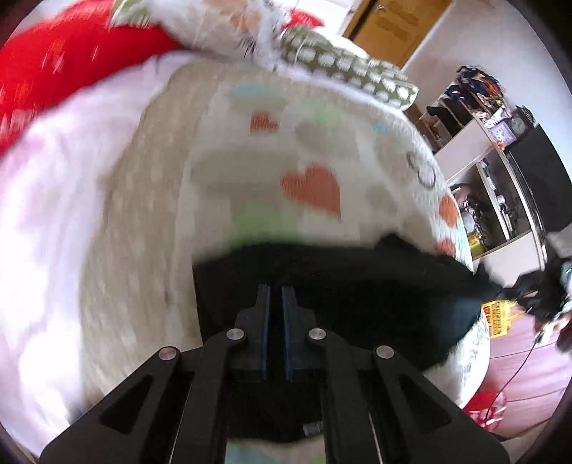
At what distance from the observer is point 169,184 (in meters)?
0.231

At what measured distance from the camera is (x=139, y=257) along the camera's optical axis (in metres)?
0.191

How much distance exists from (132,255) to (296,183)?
8.51 inches

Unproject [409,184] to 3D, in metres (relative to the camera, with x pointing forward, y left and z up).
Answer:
(0.369, -0.263, 0.097)

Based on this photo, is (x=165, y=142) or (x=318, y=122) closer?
(x=165, y=142)

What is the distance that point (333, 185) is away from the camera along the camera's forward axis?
304 mm

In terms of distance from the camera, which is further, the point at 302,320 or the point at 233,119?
the point at 233,119

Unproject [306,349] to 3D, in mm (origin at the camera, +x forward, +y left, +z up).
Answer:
(75, -12, -44)

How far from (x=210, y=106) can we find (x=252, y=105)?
6.8cm

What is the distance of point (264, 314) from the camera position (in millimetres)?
96

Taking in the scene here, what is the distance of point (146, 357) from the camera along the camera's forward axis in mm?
156

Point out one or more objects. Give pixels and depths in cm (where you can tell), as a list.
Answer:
- heart-patterned quilted bedspread (315, 150): 32.0 cm
- black pants (357, 285)

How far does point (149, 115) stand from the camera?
0.248m

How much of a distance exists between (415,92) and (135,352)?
2.715ft

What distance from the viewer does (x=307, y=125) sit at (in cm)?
33.0

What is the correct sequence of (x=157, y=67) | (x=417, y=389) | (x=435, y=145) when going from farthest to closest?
1. (x=435, y=145)
2. (x=157, y=67)
3. (x=417, y=389)

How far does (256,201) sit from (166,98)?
9.14 inches

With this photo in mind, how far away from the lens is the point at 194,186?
0.241 metres
